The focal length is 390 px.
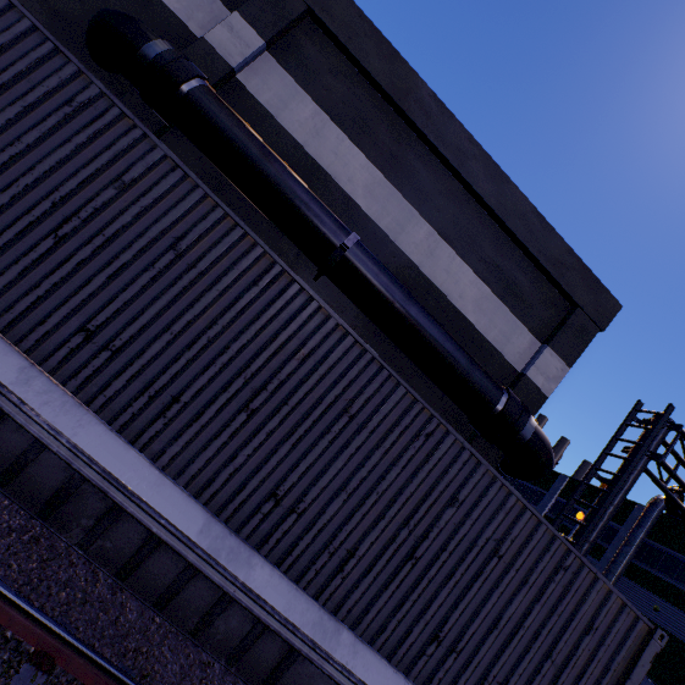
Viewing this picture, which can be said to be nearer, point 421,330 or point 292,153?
point 421,330

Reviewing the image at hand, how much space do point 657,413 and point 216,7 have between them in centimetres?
1417

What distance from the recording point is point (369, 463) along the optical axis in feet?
14.4

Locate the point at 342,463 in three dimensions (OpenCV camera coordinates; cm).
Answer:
(0, 132, 434)

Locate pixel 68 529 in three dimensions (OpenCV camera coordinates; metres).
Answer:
(-2.53, 1.73, 3.69)

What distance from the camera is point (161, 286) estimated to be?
4026 millimetres

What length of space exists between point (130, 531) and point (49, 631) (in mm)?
1032

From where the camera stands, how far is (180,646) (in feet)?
16.2

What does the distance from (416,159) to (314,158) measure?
264 cm

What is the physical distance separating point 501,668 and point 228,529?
3.68m

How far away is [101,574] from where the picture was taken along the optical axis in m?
4.91

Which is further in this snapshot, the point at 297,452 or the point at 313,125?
the point at 313,125

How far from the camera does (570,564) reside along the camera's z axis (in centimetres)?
495

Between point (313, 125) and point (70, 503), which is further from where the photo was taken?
point (313, 125)

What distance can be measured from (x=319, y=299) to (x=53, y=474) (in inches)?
119

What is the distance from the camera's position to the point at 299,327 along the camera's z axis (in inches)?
169

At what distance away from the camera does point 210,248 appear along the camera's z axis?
412cm

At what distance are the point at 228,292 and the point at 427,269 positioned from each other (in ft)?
21.9

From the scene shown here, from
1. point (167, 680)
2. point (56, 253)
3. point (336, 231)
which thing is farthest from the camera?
point (336, 231)

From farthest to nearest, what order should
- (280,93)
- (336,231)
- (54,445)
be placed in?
(280,93)
(336,231)
(54,445)

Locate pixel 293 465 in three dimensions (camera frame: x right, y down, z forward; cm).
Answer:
(-52, 132, 424)

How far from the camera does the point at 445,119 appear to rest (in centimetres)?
972

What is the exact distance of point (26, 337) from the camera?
12.2 ft
